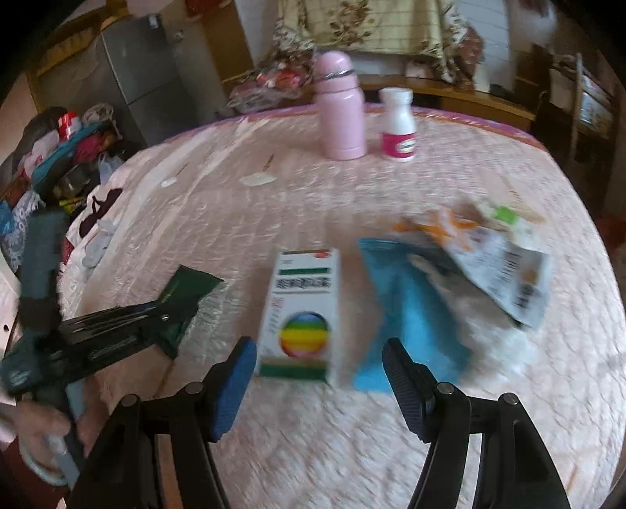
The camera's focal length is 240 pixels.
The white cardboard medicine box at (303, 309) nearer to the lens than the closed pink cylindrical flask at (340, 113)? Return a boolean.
True

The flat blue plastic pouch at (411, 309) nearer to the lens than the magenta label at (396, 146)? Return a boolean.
True

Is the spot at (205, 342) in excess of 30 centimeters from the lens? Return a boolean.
False

